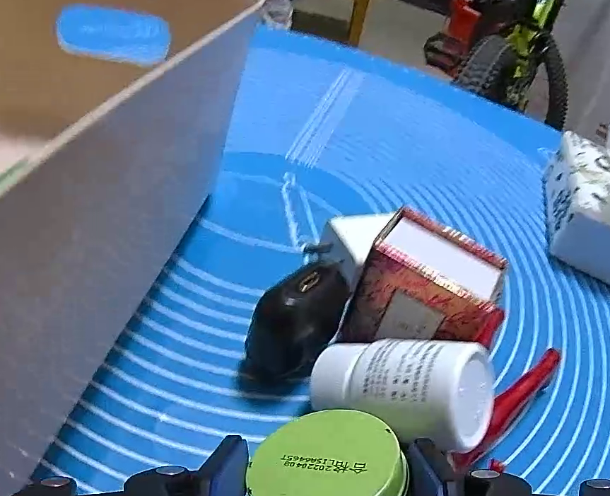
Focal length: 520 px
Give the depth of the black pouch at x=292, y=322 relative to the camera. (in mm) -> Around 194 mm.
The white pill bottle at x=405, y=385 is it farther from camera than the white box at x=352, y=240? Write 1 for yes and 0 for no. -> 0
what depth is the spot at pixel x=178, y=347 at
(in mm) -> Looks like 219 mm.
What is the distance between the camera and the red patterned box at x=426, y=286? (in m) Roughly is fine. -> Approximately 0.20 m.
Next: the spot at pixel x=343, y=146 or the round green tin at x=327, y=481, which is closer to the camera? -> The round green tin at x=327, y=481, I think.
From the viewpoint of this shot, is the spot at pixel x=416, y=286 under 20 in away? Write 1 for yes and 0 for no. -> 1
